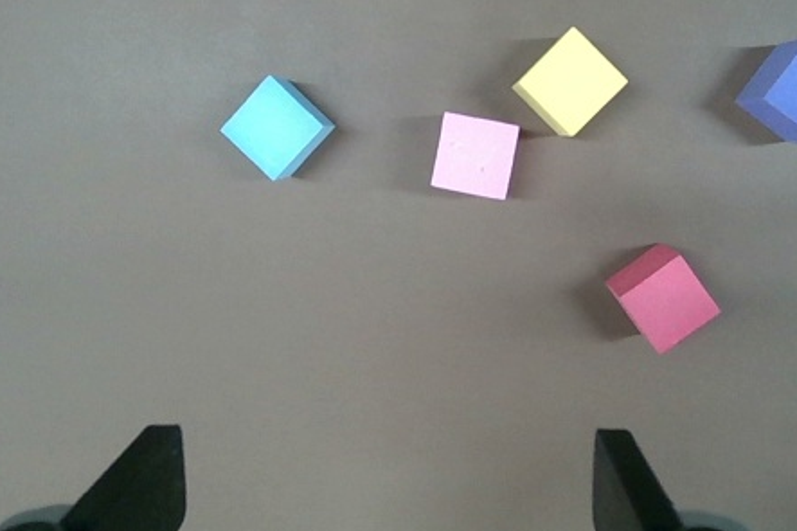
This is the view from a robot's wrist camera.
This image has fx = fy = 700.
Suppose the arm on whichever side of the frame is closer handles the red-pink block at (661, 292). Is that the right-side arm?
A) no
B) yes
B)
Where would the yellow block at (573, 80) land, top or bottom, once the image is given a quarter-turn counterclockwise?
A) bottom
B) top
B)
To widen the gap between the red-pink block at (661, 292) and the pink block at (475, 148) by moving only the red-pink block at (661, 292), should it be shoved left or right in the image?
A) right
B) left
A)
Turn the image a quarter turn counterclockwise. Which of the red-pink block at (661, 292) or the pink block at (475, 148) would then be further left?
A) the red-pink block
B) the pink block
B)
